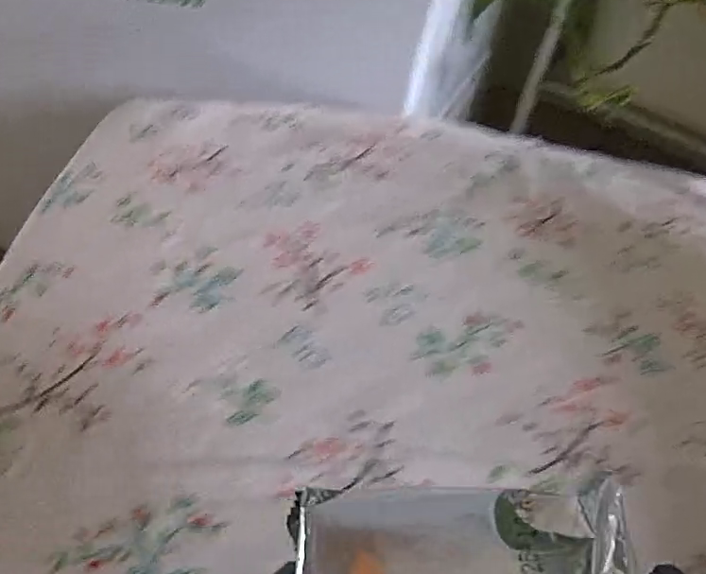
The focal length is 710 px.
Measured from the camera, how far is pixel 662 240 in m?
0.39

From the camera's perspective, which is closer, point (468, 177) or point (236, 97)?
point (468, 177)

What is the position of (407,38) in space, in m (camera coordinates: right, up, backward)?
(0.028, 0.152, -0.410)

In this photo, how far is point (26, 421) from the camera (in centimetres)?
23.2

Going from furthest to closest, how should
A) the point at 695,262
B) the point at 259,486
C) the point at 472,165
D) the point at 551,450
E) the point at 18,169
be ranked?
the point at 18,169 > the point at 472,165 > the point at 695,262 > the point at 551,450 > the point at 259,486

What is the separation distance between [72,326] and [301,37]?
0.820 ft

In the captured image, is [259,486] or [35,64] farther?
[35,64]

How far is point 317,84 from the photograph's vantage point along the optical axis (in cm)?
44.9

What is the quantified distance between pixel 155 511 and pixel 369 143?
26.9 cm

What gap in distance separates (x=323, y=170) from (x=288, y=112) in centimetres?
7.8

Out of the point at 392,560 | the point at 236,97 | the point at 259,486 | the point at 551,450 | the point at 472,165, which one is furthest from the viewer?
the point at 236,97

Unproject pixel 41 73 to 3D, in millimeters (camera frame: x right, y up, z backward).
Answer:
(-261, 182, -523)

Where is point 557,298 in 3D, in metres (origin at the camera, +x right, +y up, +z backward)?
(0.096, -0.004, -0.324)

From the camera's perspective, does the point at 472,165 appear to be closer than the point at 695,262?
No

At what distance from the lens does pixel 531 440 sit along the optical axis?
25.4cm

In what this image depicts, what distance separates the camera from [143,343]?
10.51 inches

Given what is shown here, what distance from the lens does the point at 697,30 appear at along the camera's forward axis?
581mm

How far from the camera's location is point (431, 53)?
1.395ft

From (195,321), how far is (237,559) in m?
0.11

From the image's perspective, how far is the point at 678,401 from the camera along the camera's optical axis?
282 millimetres

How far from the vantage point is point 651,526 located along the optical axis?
0.23 m

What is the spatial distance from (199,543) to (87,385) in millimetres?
79

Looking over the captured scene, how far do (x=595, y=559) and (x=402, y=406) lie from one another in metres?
0.14
